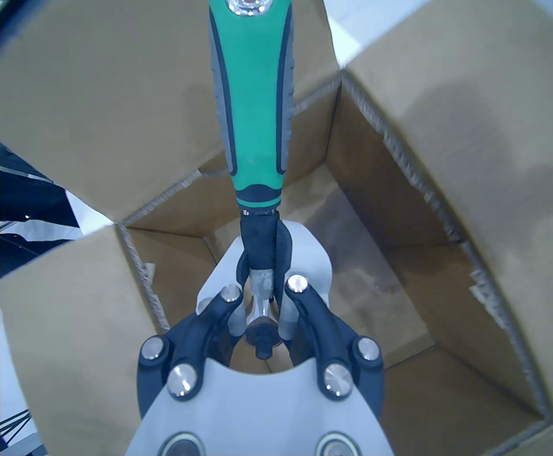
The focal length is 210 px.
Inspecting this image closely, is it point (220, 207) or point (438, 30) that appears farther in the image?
point (220, 207)

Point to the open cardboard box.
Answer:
[389,194]

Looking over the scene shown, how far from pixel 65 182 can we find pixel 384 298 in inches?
13.82

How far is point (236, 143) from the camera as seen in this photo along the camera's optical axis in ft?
0.280

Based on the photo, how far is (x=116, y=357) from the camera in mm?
157

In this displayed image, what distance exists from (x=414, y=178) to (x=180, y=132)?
16.6 centimetres

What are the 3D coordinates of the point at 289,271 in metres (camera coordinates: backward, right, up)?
(-0.090, 0.008, -0.022)

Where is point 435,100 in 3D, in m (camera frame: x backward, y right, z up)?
(-0.127, 0.108, 0.078)

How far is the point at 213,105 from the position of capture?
0.474 feet

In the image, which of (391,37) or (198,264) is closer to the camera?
(391,37)

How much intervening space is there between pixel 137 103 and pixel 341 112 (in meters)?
0.155

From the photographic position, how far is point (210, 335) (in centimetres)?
6.9

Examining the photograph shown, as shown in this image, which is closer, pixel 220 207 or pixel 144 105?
pixel 144 105

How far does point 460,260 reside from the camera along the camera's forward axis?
0.131 m

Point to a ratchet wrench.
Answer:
(252, 108)

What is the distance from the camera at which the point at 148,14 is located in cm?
10.4

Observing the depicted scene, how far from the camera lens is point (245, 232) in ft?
0.340

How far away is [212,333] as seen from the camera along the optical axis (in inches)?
2.77

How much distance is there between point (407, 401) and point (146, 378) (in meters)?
0.275
